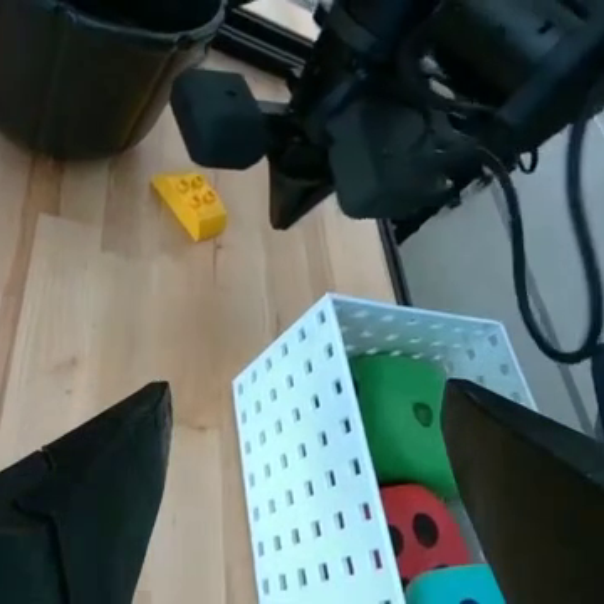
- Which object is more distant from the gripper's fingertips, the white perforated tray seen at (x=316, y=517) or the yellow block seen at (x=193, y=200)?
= yellow block
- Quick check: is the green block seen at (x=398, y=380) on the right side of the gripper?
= yes
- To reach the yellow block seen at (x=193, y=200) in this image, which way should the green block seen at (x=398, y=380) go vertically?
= up
